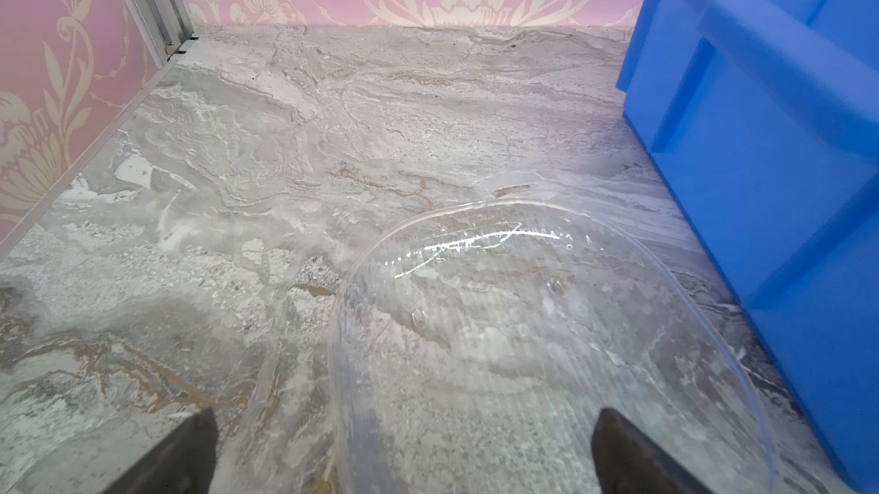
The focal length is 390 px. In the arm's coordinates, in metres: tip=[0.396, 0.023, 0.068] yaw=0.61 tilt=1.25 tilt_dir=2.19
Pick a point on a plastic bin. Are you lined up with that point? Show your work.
Plastic bin: at (790, 77)
Spot straight below the gripper: (402, 490)
Gap right in the picture ≈ 0.128 m
Gap up in the picture ≈ 0.087 m
Picture right, in the arm's axes = (cos(yaw), sin(yaw)) = (cos(0.61), sin(0.61)) = (0.820, 0.573)
Picture up, in the arm's axes = (-sin(yaw), cos(yaw)) = (-0.573, 0.820)
Move = gap right × picture right + gap up × picture up = 0.128 × (0.820, 0.573) + 0.087 × (-0.573, 0.820) = (0.055, 0.145) m
Goal = tip + move = (0.396, 0.023) + (0.055, 0.145) = (0.451, 0.168) m
Length of the move = √(0.055² + 0.145²) = 0.155 m
Lined up (within 0.02 m)? 0.155 ≥ 0.02, so no
